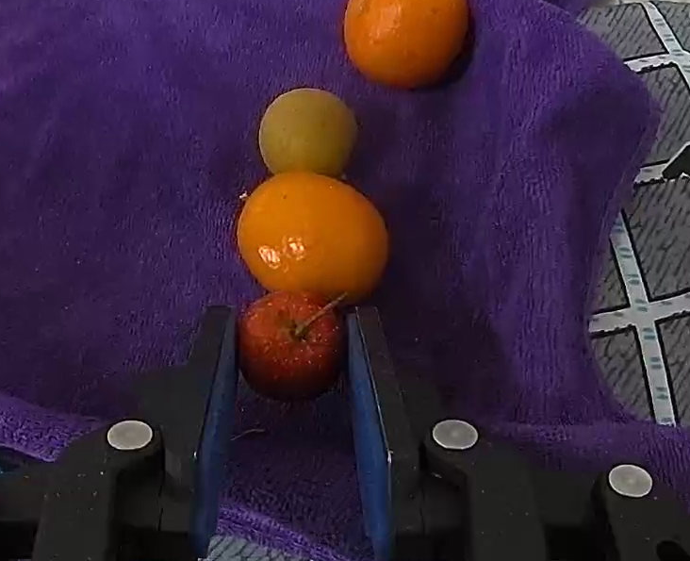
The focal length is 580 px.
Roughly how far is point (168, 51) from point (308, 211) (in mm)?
106

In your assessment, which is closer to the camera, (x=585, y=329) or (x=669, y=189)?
(x=585, y=329)

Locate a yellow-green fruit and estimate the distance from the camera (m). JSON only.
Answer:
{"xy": [306, 132], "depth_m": 0.143}

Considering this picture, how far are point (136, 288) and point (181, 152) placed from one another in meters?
0.045

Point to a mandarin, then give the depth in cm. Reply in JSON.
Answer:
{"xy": [405, 19], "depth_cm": 14.4}

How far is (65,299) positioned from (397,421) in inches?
4.42

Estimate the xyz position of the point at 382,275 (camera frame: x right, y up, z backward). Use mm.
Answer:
(9, 1, -135)

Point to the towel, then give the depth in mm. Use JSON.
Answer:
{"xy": [92, 102], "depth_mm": 184}

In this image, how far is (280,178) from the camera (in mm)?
134

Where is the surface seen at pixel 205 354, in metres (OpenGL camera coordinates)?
(-0.024, -0.014, -0.101)

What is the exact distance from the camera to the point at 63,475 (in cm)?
6.9

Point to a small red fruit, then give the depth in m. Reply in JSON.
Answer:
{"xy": [290, 347], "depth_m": 0.112}

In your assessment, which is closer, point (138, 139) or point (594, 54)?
point (594, 54)

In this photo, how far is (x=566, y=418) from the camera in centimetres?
10.0

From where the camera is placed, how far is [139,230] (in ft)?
0.527

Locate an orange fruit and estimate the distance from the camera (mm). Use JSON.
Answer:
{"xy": [314, 239], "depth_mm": 127}

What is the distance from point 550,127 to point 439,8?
0.164ft

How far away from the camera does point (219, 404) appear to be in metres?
0.091

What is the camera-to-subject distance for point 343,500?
0.107 metres

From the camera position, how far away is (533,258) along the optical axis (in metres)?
0.112

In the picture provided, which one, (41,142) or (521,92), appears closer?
(521,92)

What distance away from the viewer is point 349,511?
10.6cm
